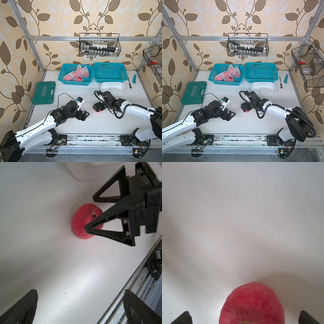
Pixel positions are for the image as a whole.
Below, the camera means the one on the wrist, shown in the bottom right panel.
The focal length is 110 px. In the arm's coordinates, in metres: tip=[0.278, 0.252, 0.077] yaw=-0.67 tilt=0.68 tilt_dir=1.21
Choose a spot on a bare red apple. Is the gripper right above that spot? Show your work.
Bare red apple: pixel (252, 320)
Going straight down, the gripper lands at: (243, 318)
Gap right in the picture ≈ 0.008 m
Gap up in the picture ≈ -0.002 m
Picture right, in the arm's axes = (cos(yaw), sin(yaw)) = (cos(-0.67), sin(-0.67)) = (0.784, -0.621)
Picture up, in the arm's axes = (-sin(yaw), cos(yaw)) = (0.621, 0.784)
Move = gap right × picture right + gap up × picture up = 0.008 × (0.784, -0.621) + (-0.002) × (0.621, 0.784) = (0.005, -0.007) m
Goal = tip + move = (0.278, 0.252) + (0.005, -0.007) = (0.283, 0.245) m
Distance to move = √(0.005² + (-0.007)²) = 0.009 m
Lined up (within 0.02 m)? 0.009 < 0.02, so yes
